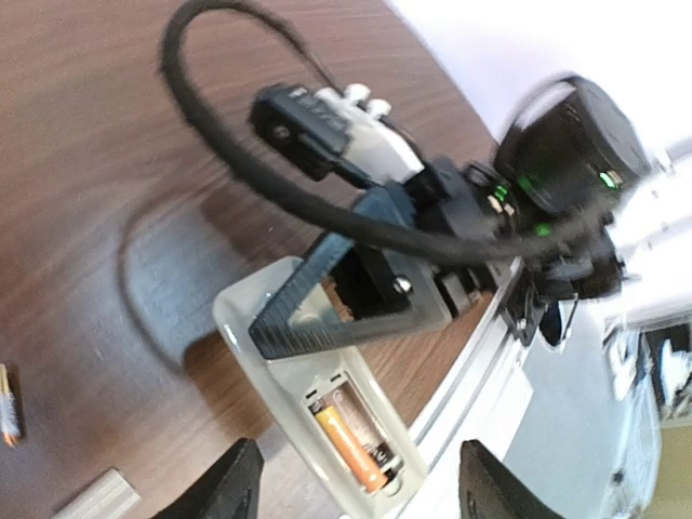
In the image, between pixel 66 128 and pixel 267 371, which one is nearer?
pixel 267 371

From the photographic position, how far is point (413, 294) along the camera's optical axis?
14.7cm

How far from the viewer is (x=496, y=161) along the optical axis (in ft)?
0.627

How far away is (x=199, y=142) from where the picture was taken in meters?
0.244

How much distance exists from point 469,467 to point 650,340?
1.244 metres

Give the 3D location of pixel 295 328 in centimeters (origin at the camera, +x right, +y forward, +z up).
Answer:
(-2.3, 14.0, -2.3)

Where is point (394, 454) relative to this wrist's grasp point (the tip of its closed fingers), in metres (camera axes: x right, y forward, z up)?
(0.017, 0.060, -0.032)

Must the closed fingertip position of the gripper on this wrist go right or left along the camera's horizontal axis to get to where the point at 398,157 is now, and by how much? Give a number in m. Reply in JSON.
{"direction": "right", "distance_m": 0.020}

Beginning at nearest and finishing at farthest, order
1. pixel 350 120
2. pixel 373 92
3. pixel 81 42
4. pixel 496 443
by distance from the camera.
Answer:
pixel 350 120
pixel 81 42
pixel 496 443
pixel 373 92

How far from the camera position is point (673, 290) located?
0.492 m

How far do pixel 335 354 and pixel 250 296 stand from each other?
43 mm

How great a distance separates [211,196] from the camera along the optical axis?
0.788ft

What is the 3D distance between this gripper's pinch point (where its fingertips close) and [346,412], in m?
0.059

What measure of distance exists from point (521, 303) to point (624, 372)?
0.413 metres

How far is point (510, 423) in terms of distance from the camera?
35.5cm

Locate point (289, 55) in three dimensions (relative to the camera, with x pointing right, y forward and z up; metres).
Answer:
(-0.067, 0.320, 0.216)

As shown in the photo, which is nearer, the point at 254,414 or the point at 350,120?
the point at 350,120

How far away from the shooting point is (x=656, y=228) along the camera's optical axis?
0.644 feet

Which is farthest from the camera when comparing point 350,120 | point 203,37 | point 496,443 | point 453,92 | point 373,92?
point 453,92

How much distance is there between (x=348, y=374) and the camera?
6.00 inches

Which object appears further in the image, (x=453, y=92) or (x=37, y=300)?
(x=453, y=92)

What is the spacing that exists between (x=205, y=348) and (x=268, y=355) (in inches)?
3.94

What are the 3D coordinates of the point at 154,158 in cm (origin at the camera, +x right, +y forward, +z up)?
(-14.1, 22.1, 7.8)

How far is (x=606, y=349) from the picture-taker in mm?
576

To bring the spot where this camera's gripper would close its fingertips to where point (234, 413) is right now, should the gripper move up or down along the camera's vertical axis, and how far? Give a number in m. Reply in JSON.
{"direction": "down", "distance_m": 0.037}

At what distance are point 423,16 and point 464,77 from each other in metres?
0.127

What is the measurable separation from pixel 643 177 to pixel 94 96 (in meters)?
0.352
